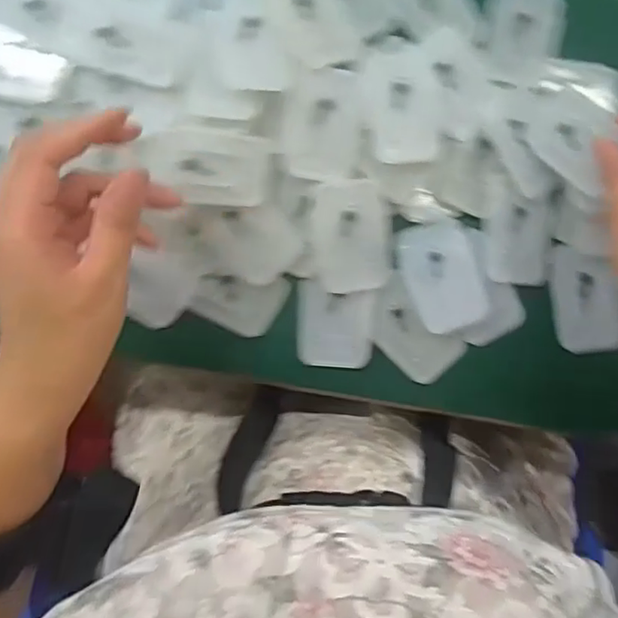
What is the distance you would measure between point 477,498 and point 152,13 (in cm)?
36.2

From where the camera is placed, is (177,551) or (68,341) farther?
(68,341)

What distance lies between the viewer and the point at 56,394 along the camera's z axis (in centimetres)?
29.4

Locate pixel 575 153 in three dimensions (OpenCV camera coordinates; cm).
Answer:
(16.6, -9.7, 33.8)

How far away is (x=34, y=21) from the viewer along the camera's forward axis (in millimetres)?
365

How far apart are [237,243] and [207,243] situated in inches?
0.75

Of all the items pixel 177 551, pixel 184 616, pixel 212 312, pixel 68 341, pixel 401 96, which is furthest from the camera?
pixel 212 312

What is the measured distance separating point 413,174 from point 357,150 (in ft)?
0.127

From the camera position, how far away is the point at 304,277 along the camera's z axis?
37.9 cm

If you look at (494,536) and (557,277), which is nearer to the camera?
(494,536)

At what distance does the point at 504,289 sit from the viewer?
373mm

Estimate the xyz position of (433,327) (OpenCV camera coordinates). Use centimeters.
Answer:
(8.1, 1.1, 37.4)

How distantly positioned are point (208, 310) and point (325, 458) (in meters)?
0.120

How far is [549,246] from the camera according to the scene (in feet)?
1.220

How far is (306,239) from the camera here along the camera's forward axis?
374 millimetres

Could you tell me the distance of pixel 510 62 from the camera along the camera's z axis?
0.355 meters

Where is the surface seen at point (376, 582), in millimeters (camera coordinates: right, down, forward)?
(28, 106, 243)

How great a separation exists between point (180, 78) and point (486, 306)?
237 millimetres

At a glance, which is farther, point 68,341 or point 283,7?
point 283,7

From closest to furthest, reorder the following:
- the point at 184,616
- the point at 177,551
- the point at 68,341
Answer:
1. the point at 184,616
2. the point at 177,551
3. the point at 68,341

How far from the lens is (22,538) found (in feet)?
1.095

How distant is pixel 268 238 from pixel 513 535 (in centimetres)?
21.8

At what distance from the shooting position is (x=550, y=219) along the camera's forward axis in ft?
1.205
